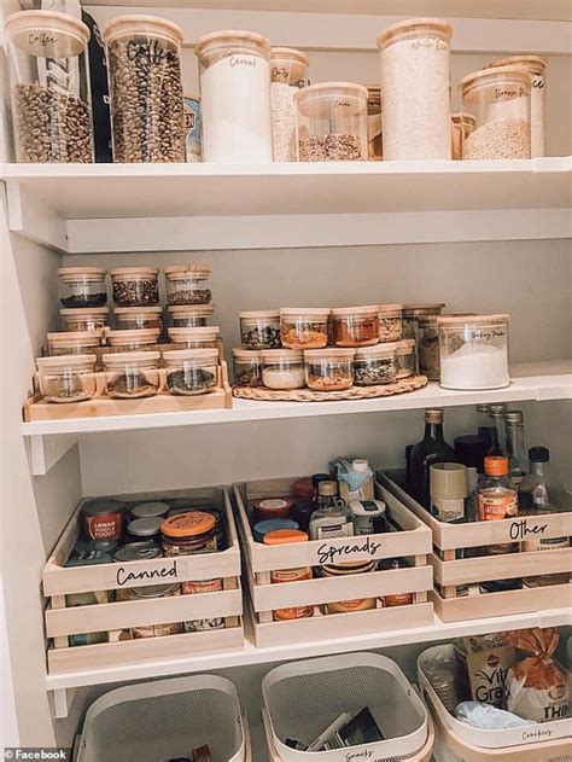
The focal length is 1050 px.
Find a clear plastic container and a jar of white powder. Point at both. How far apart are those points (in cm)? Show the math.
Clear plastic container: pixel (48, 87), depth: about 136.3 cm
Jar of white powder: pixel (415, 89), depth: about 144.0 cm
Gap in the image plane: about 48.7 cm
Depth gap = 144.0 - 136.3 = 7.7 cm
Total distance = sqrt(gap in the image plane^2 + depth gap^2) = sqrt(48.7^2 + 7.7^2) = 49.3 cm
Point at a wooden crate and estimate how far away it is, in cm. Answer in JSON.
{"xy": [333, 587], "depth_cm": 150.8}
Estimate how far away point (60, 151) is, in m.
1.38
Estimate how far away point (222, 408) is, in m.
1.46
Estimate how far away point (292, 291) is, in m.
1.79
